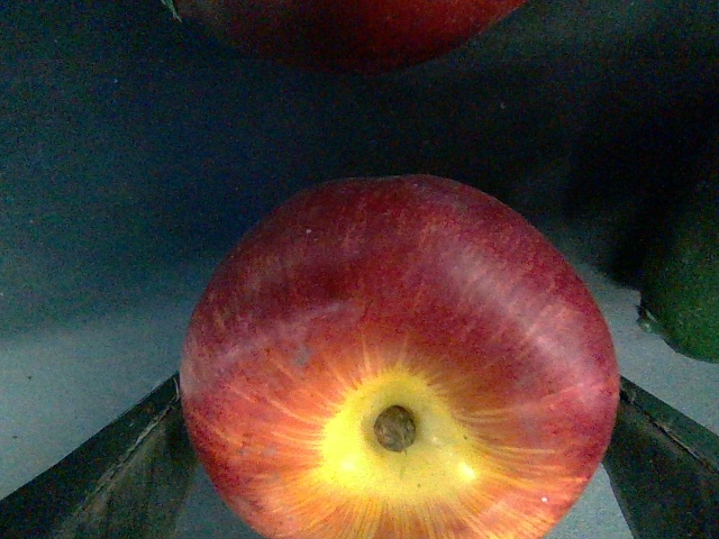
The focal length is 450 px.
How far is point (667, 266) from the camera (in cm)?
10.0
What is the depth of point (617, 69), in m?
0.110
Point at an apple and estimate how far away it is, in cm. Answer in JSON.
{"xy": [398, 370], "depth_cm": 6.6}
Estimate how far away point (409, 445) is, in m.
0.070
